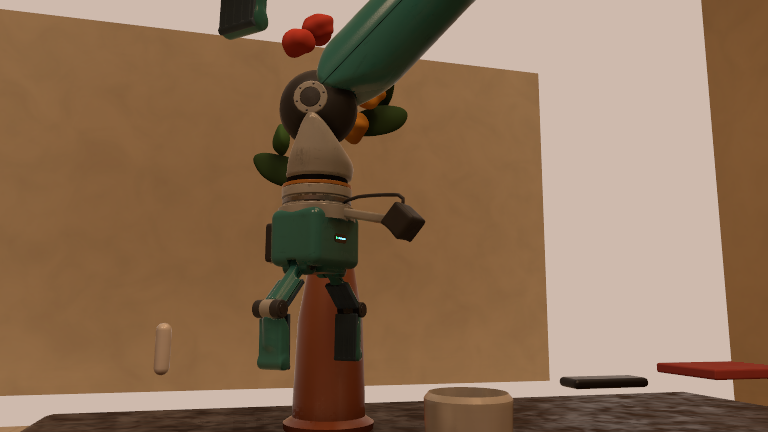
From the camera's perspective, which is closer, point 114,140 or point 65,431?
point 65,431

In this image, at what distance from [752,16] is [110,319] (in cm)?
482.5

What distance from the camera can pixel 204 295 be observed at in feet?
16.088

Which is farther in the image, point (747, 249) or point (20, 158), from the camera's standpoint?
point (20, 158)

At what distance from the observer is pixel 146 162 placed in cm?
494.0

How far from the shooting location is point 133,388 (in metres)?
4.663

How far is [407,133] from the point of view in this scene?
18.346 ft

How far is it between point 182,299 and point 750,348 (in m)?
3.958

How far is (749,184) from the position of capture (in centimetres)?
341.9

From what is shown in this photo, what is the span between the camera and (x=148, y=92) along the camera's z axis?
197.99 inches

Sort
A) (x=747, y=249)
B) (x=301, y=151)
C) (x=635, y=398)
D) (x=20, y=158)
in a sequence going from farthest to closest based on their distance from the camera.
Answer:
(x=20, y=158), (x=747, y=249), (x=635, y=398), (x=301, y=151)

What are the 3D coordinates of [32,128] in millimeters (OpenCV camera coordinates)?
(-2769, -689, 4752)

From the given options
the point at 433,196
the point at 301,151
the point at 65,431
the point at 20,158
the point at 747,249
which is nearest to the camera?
the point at 301,151

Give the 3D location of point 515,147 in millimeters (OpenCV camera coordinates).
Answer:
(1280, -667, 5871)

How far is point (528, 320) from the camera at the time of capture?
5631 mm

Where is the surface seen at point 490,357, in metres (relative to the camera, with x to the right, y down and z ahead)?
(0.967, 1.285, 5.476)

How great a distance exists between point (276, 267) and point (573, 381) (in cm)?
417.4

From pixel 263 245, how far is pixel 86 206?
141.1 cm

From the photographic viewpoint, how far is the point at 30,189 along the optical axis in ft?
15.361

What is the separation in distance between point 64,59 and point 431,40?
519.2 centimetres

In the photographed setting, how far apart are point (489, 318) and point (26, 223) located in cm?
392.3

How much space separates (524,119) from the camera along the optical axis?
5.945 meters

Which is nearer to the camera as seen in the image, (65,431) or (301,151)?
(301,151)
